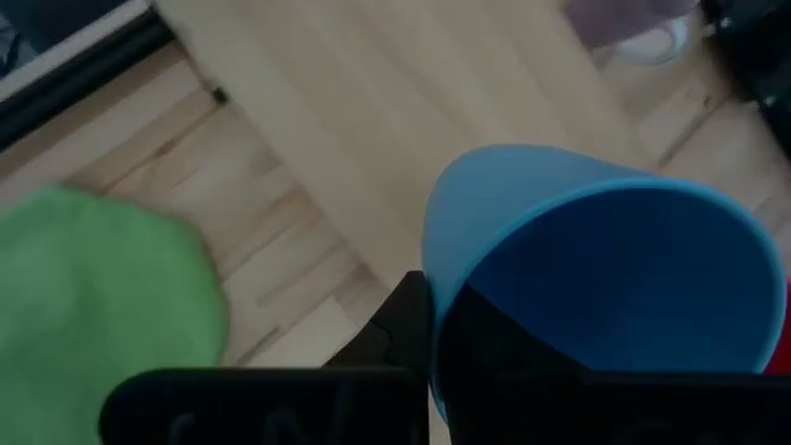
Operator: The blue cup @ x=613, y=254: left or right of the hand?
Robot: right
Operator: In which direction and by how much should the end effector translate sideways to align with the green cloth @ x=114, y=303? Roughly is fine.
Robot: 23 cm to the left
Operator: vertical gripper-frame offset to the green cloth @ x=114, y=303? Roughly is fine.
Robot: 11 cm down
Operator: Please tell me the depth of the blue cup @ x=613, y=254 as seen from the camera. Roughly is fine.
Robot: about 14 cm
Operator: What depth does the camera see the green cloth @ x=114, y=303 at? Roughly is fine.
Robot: about 31 cm
